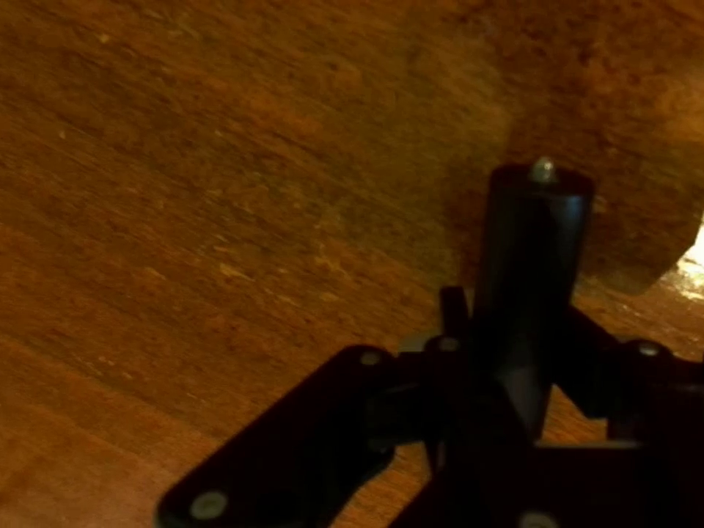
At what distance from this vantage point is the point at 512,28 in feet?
0.500

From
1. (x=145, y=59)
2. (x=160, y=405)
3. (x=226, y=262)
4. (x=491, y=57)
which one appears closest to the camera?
(x=491, y=57)

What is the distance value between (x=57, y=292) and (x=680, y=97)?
254mm

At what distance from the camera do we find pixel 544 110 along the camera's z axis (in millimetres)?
158

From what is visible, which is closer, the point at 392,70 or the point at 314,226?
the point at 392,70

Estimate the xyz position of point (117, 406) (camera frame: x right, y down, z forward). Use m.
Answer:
(-0.111, 0.068, 0.269)

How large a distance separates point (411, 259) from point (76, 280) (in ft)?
0.492

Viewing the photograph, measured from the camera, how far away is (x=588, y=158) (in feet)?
0.520

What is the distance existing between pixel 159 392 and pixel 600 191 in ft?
0.681

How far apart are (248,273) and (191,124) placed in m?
0.059

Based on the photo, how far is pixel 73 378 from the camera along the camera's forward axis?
27.1cm

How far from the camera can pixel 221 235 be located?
0.696 feet

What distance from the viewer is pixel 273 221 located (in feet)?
0.664

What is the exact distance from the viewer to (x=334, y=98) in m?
0.178

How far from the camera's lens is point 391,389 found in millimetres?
118

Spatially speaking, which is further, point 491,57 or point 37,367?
point 37,367

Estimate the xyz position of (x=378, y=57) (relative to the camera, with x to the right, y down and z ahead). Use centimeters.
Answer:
(0.9, -6.4, 16.8)
